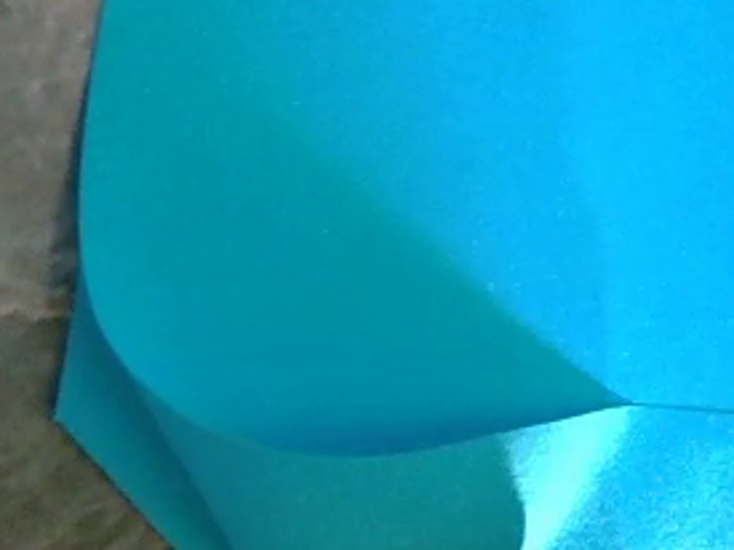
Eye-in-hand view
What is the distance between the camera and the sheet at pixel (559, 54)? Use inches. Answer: About 3 in.
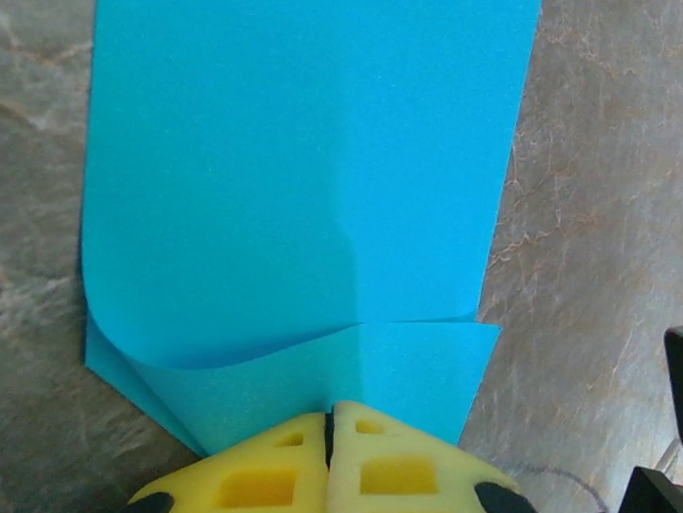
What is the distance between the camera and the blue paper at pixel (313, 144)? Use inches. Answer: About 3 in.
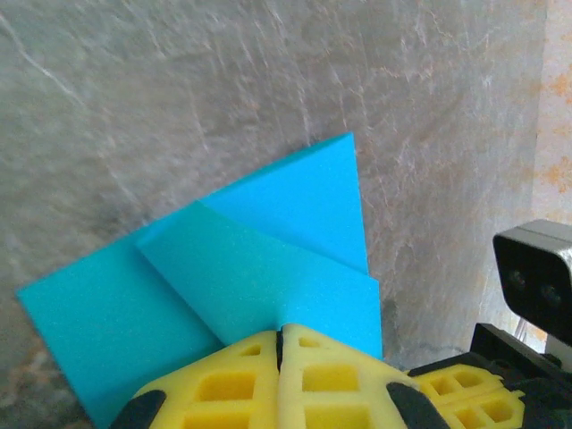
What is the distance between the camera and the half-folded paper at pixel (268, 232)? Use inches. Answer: About 4 in.
